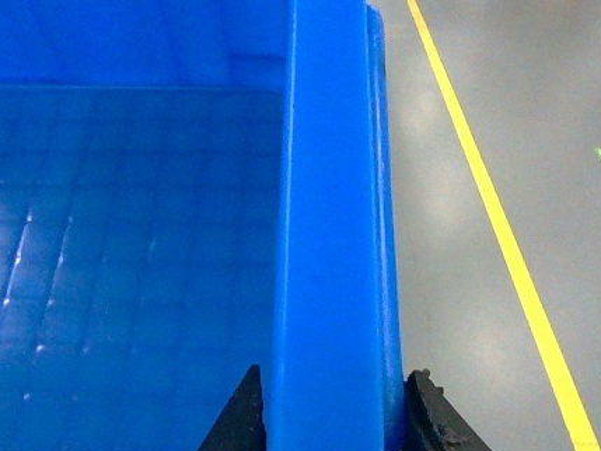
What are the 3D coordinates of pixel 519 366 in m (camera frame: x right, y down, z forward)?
(0.520, 0.337, 1.352)

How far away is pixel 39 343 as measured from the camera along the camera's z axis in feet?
0.785

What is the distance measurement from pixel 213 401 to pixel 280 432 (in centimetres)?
16.5

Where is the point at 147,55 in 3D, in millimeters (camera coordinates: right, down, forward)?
(-77, -86, 286)

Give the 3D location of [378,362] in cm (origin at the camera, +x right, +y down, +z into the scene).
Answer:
(1.1, 1.9, 7.9)

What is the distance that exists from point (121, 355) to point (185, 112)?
132 mm

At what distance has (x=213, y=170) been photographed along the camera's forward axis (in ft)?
0.932

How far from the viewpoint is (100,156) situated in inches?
11.37

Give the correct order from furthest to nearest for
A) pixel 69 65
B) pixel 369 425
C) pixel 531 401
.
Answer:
pixel 531 401 → pixel 69 65 → pixel 369 425

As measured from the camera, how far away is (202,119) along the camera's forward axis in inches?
11.69

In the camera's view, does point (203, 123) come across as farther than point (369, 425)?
Yes

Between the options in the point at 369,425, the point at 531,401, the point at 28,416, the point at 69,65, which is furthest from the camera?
the point at 531,401

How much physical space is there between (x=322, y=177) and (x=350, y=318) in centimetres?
2.4

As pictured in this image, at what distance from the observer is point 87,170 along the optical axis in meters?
0.285

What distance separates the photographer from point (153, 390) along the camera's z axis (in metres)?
0.229

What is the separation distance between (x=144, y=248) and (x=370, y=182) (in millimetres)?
193

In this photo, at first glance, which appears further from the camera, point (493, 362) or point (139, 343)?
point (493, 362)

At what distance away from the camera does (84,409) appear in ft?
0.737

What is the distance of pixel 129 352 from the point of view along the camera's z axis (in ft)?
0.779

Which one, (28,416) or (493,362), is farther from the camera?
(493,362)

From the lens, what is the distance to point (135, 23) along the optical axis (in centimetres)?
26.6

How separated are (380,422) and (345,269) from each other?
22mm

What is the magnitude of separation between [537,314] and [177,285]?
1.416 metres
